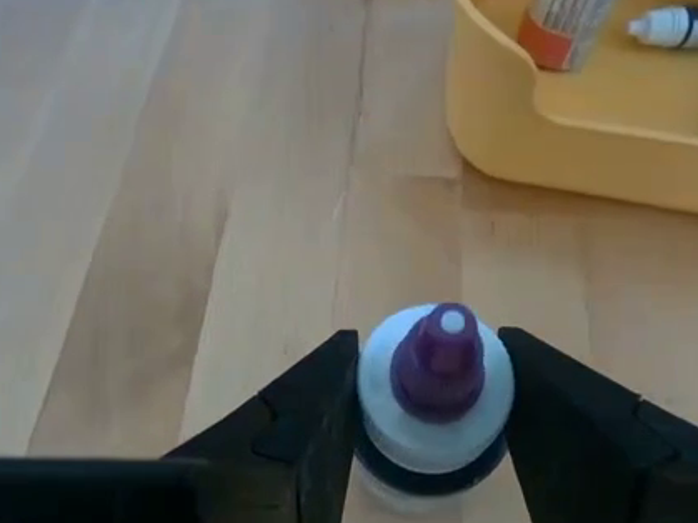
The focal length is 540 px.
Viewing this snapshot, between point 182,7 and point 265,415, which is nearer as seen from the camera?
point 265,415

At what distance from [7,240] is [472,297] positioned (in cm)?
17.5

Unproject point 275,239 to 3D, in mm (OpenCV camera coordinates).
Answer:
(-28, -9, 206)

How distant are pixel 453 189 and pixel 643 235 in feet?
0.252

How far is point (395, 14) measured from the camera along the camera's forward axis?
26.1 cm

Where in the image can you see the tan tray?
(625, 122)

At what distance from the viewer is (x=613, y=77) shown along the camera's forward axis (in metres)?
0.244

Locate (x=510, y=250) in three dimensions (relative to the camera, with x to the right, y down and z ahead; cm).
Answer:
(6.2, -0.4, 20.5)

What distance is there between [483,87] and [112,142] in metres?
0.150

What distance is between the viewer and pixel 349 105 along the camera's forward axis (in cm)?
23.5

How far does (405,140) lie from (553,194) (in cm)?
6.5

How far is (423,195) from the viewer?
0.708ft

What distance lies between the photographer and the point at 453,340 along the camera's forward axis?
80 millimetres

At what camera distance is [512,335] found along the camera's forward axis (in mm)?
100

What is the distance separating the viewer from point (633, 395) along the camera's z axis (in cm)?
7.3

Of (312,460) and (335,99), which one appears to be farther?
(335,99)

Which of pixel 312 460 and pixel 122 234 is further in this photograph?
pixel 122 234

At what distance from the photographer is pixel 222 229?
0.208 m
